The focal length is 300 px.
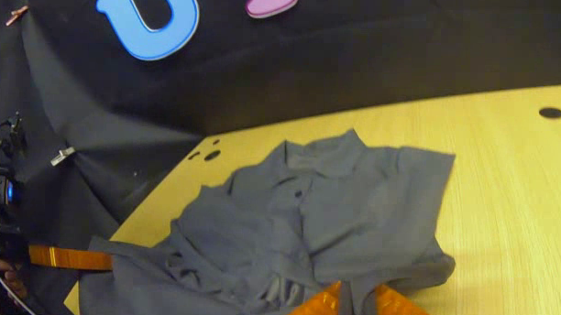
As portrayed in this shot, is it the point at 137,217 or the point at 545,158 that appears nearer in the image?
the point at 545,158

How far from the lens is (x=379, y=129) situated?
0.58 m

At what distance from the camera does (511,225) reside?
0.833 ft

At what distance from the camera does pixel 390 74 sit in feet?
1.91

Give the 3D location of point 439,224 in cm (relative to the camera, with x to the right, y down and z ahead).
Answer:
(19.0, 9.6, 31.3)

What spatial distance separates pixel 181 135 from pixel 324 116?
0.45m

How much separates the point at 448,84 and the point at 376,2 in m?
0.27

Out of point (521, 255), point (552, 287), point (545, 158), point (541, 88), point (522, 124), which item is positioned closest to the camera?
point (552, 287)

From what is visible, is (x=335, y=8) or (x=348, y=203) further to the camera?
(x=335, y=8)

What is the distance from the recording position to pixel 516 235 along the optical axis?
23.9 centimetres

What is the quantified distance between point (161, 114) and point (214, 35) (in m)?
0.34

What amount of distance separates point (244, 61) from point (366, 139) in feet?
1.13

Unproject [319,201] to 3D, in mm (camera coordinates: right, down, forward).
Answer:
(55, 73, 419)

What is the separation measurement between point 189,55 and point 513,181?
28.48 inches

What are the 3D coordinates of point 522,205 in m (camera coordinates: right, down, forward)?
(0.291, 0.069, 0.267)

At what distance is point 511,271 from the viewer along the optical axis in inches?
8.23

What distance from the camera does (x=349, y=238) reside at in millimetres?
342

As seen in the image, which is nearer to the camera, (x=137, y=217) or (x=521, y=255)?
(x=521, y=255)

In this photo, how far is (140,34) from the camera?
0.61 meters

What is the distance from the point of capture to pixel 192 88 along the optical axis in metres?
0.75

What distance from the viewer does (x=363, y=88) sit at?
2.072ft

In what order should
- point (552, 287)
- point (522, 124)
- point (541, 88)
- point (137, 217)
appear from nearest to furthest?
point (552, 287), point (522, 124), point (541, 88), point (137, 217)

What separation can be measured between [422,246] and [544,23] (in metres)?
0.56
